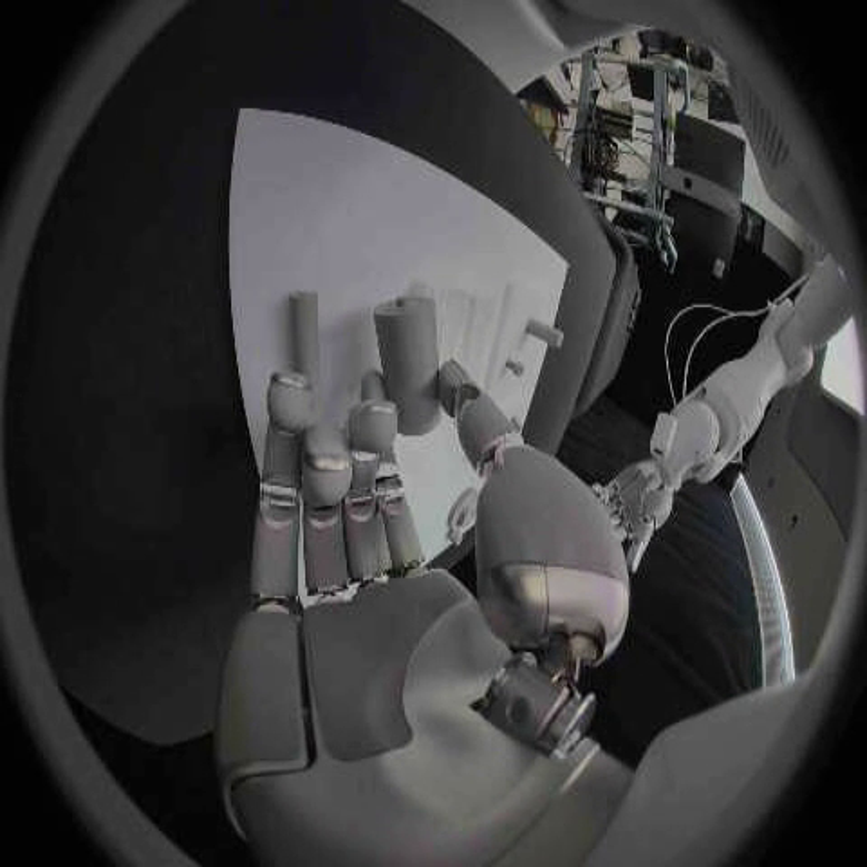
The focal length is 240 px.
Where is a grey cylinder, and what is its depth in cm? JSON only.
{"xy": [405, 326], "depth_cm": 11.9}
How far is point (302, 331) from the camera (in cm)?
10.7
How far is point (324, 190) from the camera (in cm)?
9.3
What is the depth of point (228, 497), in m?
0.124
